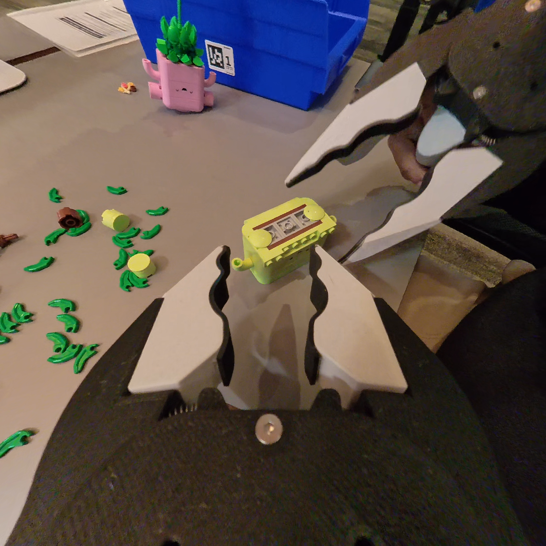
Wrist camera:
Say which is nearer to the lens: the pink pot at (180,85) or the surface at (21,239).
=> the surface at (21,239)
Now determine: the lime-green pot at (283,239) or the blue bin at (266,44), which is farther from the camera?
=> the blue bin
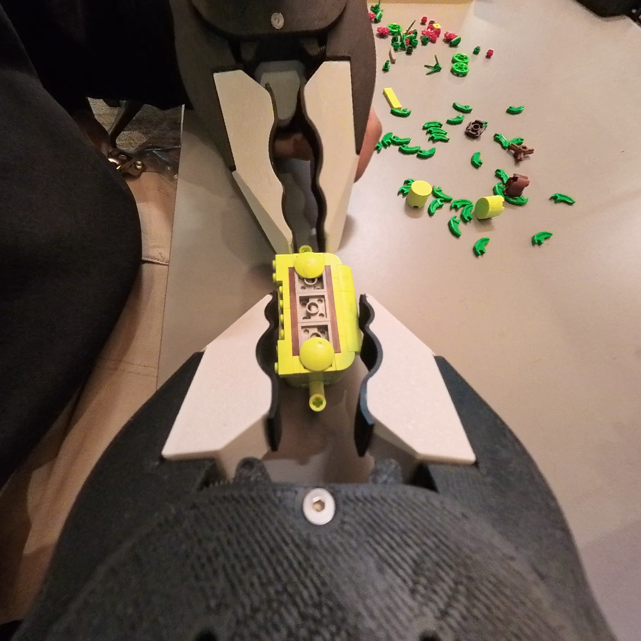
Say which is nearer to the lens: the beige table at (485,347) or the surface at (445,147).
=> the beige table at (485,347)
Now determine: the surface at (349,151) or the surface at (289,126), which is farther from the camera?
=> the surface at (289,126)
